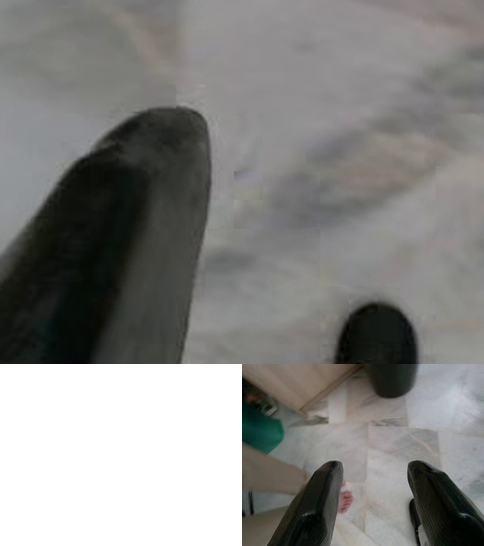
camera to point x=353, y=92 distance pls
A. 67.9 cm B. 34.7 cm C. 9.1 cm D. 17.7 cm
A
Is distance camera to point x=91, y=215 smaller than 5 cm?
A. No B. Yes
A
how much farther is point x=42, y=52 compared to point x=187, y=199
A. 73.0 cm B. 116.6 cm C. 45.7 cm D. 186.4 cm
A
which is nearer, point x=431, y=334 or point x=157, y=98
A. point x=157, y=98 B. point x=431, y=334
B
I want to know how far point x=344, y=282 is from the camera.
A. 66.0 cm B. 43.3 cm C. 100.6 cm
A
